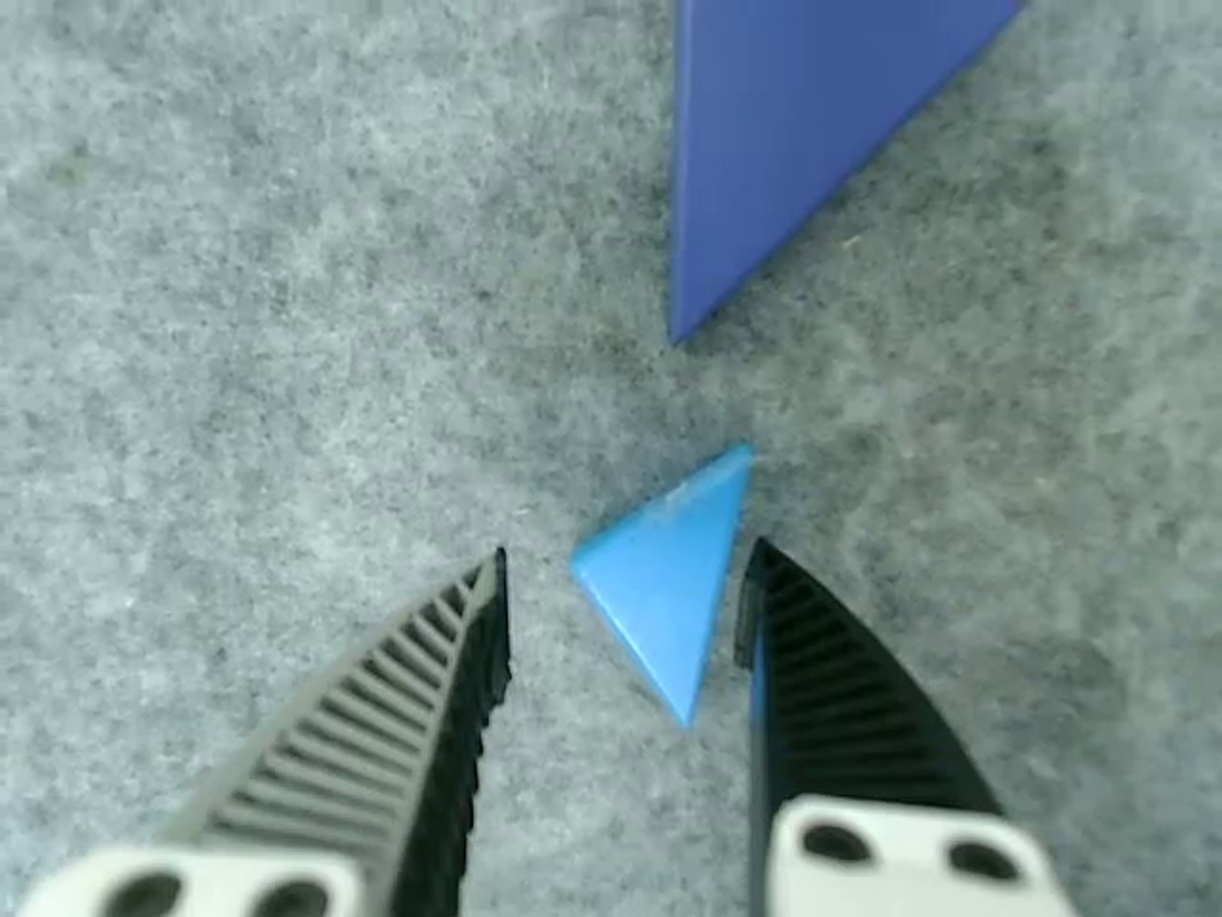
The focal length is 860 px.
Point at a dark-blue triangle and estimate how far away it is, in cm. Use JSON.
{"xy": [802, 117], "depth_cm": 12.2}
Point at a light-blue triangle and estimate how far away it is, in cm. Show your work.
Position in the image: (665, 574)
Endpoints: (577, 551), (722, 587)
Apparent size = sqrt((722 - 577)^2 + (587 - 551)^2) = 149 px
Physical size: about 2.4 cm
Distance from the camera = focal length * physical size / apparent size = 860 * 2.4 / 149 = 13.9 cm
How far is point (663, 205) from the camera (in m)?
0.134
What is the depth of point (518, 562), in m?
0.146
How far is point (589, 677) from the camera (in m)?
0.151
